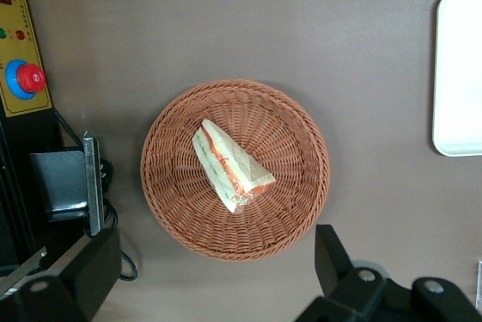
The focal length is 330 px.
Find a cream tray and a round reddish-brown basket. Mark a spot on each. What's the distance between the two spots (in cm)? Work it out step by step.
Cream tray: at (476, 81), depth ≈ 53.6 cm
Round reddish-brown basket: at (171, 202), depth ≈ 55.1 cm
Difference in the image plane ≈ 53.5 cm
Depth difference = 55.1 − 53.6 = 1.5 cm
Distance = √(difference in the image plane² + depth difference²) = √(53.5² + 1.5²) = 53.5 cm
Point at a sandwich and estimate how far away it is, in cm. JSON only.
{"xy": [230, 167], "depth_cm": 46.4}
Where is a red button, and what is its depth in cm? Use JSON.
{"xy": [25, 78], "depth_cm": 48.1}
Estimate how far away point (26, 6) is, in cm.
51.4
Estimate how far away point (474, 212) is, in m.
0.578
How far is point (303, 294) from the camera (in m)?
0.615
